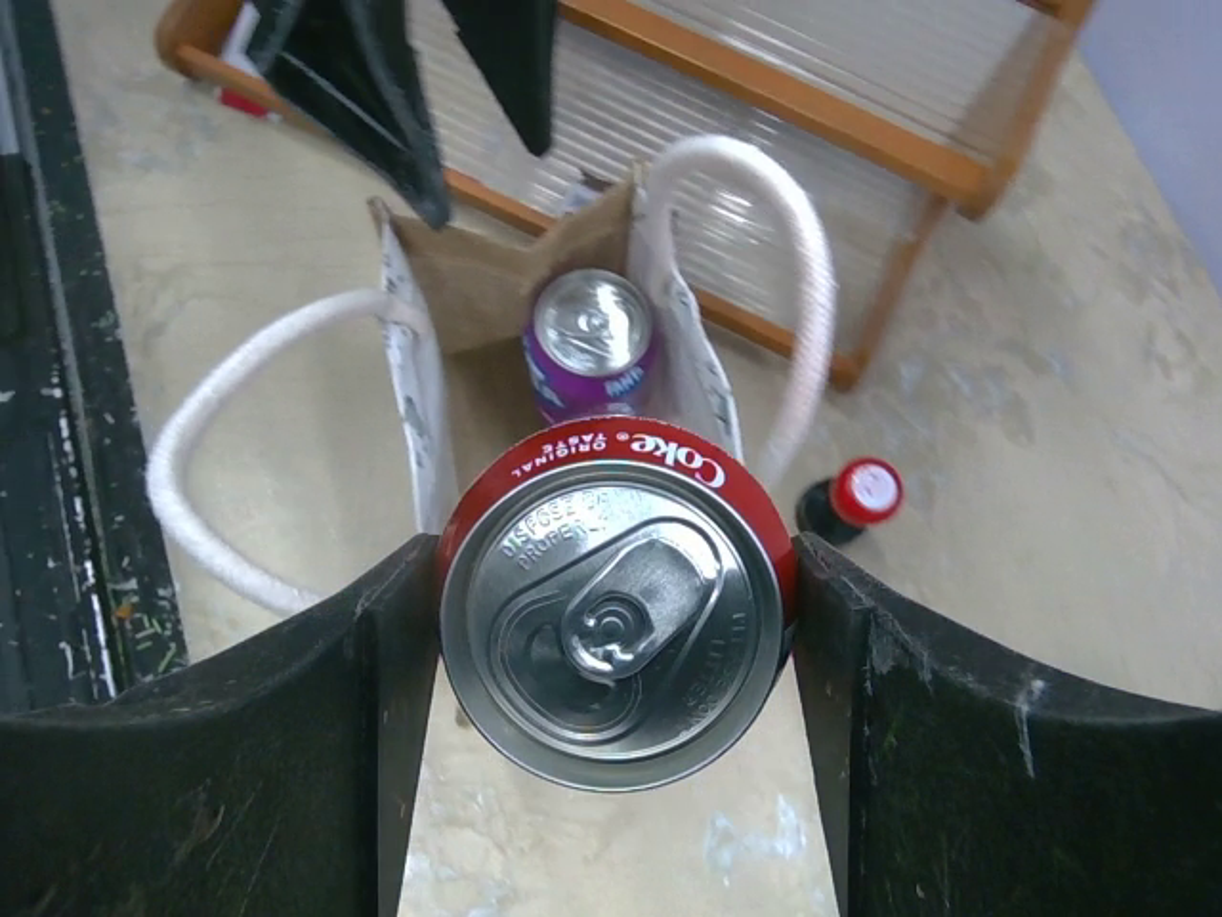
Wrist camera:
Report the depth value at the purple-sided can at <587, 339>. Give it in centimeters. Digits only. 35.1
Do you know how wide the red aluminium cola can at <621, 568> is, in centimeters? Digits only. 5.6
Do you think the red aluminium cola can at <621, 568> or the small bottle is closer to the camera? red aluminium cola can
